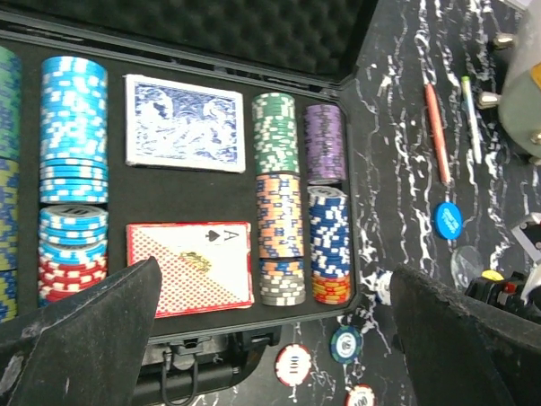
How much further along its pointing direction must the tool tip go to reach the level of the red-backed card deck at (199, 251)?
Roughly 3.2 inches ahead of the tips.
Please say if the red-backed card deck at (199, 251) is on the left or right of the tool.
Left, as far as I can tell.
